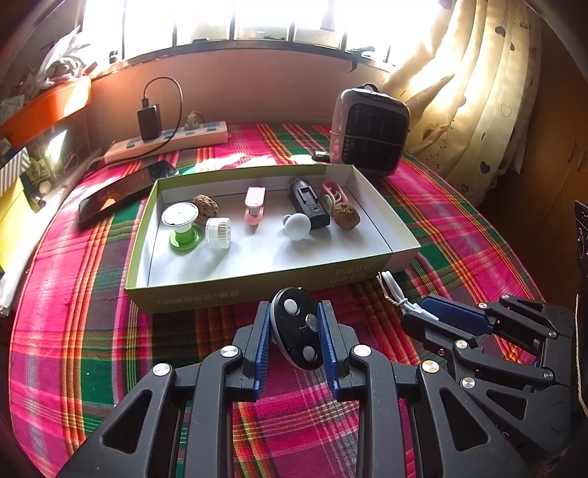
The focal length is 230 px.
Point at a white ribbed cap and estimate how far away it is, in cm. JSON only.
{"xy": [219, 232], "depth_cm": 18.0}
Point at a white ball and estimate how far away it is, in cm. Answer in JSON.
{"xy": [298, 226], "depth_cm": 20.5}
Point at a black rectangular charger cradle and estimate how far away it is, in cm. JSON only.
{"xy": [308, 202], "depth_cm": 22.7}
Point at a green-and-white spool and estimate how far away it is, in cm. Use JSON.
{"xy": [183, 228], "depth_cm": 18.0}
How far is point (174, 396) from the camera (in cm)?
5.8
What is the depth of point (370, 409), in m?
0.050
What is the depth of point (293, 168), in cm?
25.1
